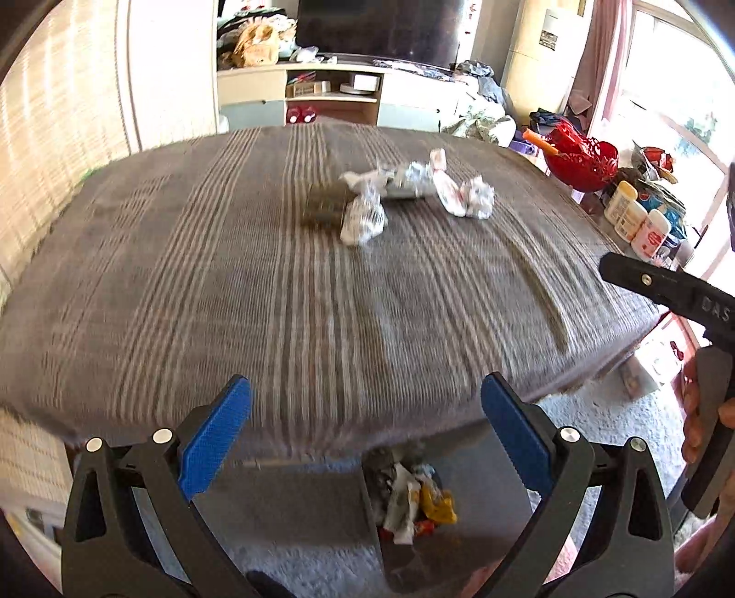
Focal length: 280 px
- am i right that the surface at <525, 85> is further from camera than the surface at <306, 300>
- Yes.
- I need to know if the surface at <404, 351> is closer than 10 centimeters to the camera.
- No.
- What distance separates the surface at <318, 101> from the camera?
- Around 130.9 centimeters.
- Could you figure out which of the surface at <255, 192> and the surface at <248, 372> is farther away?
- The surface at <255, 192>.
